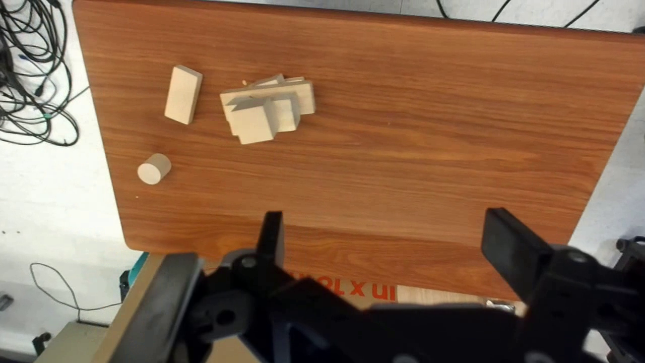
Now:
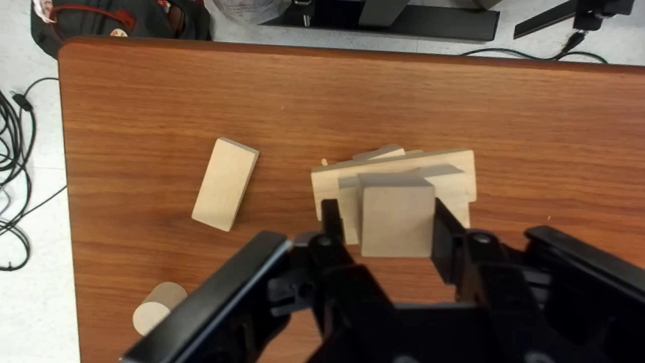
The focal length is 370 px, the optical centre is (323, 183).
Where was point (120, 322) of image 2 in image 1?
[132, 175]
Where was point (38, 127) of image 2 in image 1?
[68, 23]
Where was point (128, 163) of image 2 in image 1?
[124, 79]
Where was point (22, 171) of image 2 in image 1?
[61, 63]
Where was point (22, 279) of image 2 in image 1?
[76, 152]
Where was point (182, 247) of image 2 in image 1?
[163, 133]
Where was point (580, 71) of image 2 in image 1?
[407, 25]
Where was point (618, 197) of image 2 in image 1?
[434, 112]
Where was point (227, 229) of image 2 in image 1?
[186, 123]
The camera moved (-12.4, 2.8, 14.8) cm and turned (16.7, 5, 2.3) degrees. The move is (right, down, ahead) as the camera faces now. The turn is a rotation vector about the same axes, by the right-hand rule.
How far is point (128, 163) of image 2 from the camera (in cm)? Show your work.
Same point in image 1: (124, 79)
Lens distortion: small
With the camera's turn undone = (124, 79) rotated by (-16.7, -5, -2.3) degrees = (86, 196)
Parallax in x = 86 - 128 = -42 px
Pixels from centre = 86 - 323 = -237 px
Depth = (focal length * move right - pixels from centre * move ahead) / parallax = (370 * (-12.4) - (-237) * 14.8) / (-42) = (-4588 - (-3507.6)) / (-42) = -1080.4 / (-42) = 25.7 cm
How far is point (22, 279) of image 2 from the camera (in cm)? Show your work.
Same point in image 1: (76, 152)
Lens distortion: small
With the camera's turn undone = (76, 152) rotated by (-16.7, -5, -2.3) degrees = (21, 274)
Parallax in y = 274 - 279 = -5 px, too small to triangulate
Estimated depth ~ 107.3 cm
